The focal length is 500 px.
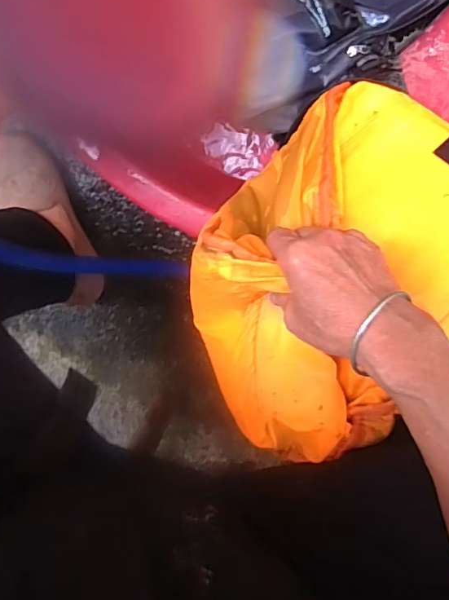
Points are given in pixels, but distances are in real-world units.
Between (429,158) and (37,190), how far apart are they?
0.476m

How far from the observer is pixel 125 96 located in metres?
0.587

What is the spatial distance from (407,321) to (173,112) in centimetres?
42.7

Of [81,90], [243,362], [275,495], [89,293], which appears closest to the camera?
[243,362]

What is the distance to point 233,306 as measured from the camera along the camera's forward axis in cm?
42.9

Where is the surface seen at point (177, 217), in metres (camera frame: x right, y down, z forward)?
(-0.046, -0.091, 0.517)

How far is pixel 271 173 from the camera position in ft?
1.625

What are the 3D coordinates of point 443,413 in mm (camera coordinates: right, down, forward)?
(128, 62, 290)

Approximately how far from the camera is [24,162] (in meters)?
0.651

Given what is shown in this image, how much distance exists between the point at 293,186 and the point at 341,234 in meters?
0.102

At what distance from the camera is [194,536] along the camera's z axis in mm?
336

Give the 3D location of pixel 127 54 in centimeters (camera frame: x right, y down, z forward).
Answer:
(-11.4, -29.7, 56.8)

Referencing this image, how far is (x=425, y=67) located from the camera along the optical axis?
584 millimetres

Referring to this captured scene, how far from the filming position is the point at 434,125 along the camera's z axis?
1.571ft

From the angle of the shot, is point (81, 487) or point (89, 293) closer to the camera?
point (81, 487)

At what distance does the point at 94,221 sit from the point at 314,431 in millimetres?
420

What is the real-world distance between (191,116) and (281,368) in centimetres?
34.9

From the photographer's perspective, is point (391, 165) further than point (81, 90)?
No

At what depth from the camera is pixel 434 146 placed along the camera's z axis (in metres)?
0.469

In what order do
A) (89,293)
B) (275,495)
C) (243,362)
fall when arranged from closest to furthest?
(243,362) < (275,495) < (89,293)

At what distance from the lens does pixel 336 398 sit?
450 millimetres

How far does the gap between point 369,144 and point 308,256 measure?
0.729 feet
